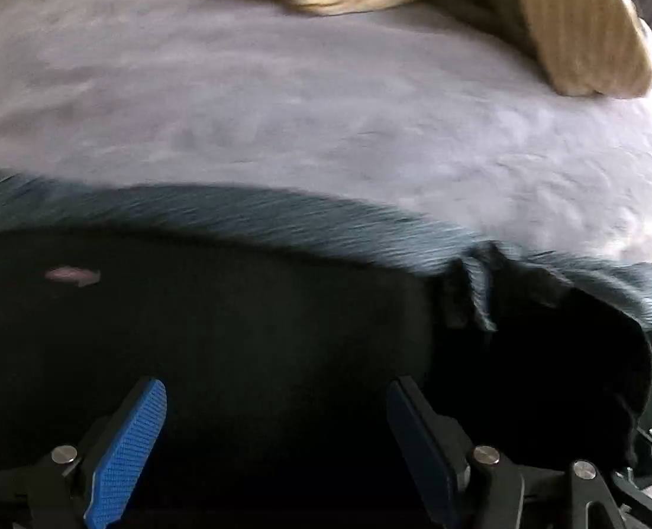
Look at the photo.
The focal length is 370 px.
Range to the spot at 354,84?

approximately 23.8 cm

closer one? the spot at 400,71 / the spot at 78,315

the spot at 78,315

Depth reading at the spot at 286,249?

approximately 16.6 cm

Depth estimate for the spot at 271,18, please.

approximately 25.8 cm

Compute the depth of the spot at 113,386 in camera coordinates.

approximately 13.4 cm

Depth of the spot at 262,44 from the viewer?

approximately 24.0 cm

